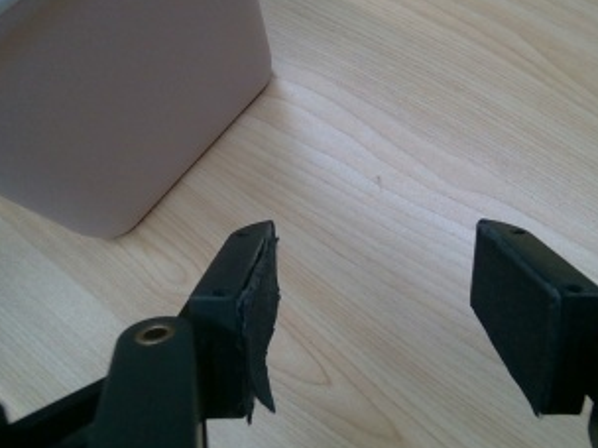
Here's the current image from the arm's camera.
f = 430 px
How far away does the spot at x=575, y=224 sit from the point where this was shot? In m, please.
approx. 0.210 metres
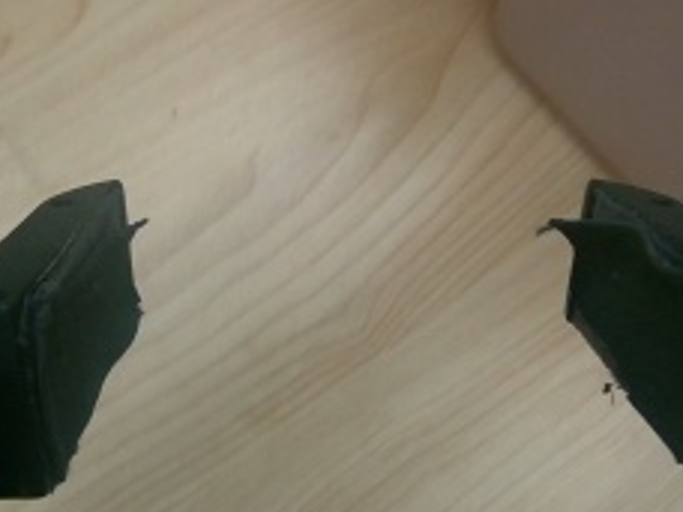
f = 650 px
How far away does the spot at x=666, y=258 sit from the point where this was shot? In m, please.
approx. 0.087 metres
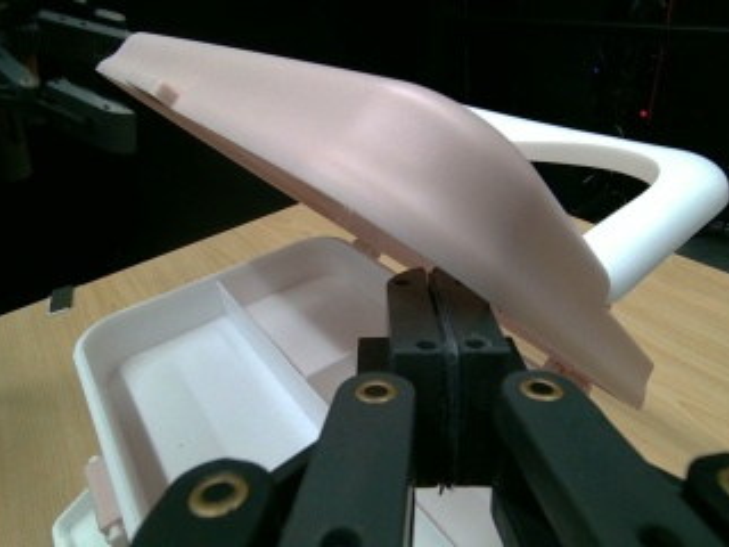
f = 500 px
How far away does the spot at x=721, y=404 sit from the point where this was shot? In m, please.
approx. 0.329 metres
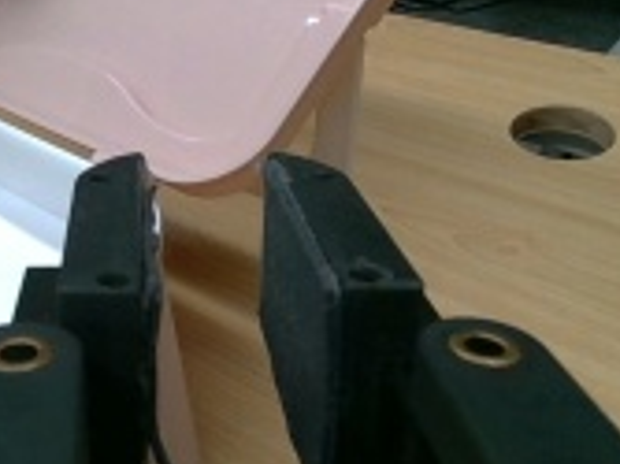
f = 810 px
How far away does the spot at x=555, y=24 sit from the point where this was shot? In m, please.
approx. 1.852 metres
